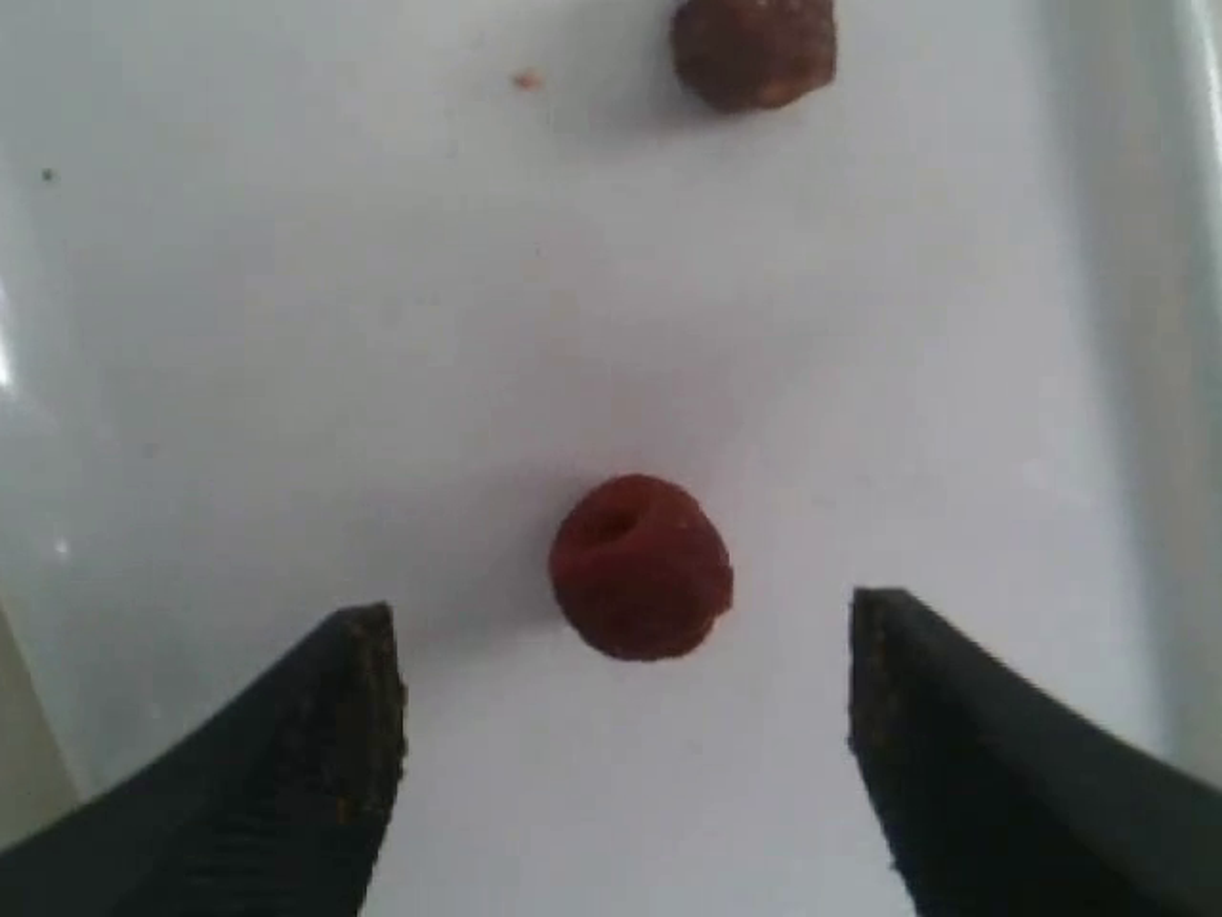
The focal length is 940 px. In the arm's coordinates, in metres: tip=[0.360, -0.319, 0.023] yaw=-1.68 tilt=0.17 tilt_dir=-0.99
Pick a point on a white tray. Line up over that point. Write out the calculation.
White tray: at (350, 297)
Where the gripper would land: (606, 618)
Gap right in the picture ≈ -0.036 m
Gap up in the picture ≈ 0.042 m
Picture right, in the arm's axes = (cos(yaw), sin(yaw)) = (cos(-1.68), sin(-1.68)) = (-0.109, -0.994)
Picture up, in the arm's axes = (-sin(yaw), cos(yaw)) = (0.994, -0.109)
Move = gap right × picture right + gap up × picture up = -0.036 × (-0.109, -0.994) + 0.042 × (0.994, -0.109) = (0.046, 0.031) m
New position = tip + move = (0.360, -0.319) + (0.046, 0.031) = (0.406, -0.288) m
Distance to move = √(0.046² + 0.031²) = 0.055 m
Already lined up (within 0.02 m)? 0.055 ≥ 0.02, so no
